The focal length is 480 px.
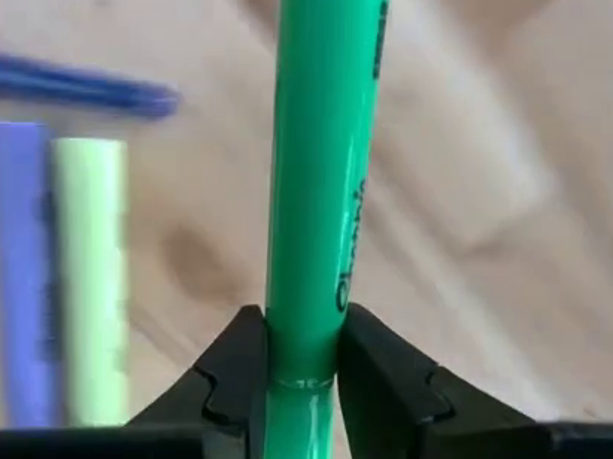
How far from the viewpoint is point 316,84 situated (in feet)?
0.26

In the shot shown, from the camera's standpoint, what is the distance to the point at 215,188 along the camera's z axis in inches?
6.13

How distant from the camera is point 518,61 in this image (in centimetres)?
16.3

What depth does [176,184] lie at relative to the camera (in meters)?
0.15

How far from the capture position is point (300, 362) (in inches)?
3.67

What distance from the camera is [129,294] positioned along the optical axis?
159mm

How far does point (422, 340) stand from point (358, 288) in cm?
3.3

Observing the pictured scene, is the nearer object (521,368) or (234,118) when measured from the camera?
(234,118)

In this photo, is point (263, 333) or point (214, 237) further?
point (214, 237)

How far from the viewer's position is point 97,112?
0.14m

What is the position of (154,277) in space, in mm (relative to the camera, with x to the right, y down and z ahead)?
(-52, 16, 159)

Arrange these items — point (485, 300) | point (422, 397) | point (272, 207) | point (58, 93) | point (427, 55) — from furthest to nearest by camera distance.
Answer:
point (485, 300)
point (427, 55)
point (58, 93)
point (272, 207)
point (422, 397)

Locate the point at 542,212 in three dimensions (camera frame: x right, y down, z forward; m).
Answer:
(0.081, -0.006, 0.177)

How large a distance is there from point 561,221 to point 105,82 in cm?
15.9

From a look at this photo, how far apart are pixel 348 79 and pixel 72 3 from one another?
10.4 centimetres

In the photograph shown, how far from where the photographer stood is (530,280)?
0.599 feet

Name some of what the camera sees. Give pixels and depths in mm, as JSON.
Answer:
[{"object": "green marker", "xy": [316, 197], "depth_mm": 84}, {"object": "thin purple pen", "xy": [11, 76], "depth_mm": 131}]

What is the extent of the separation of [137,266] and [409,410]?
0.385ft
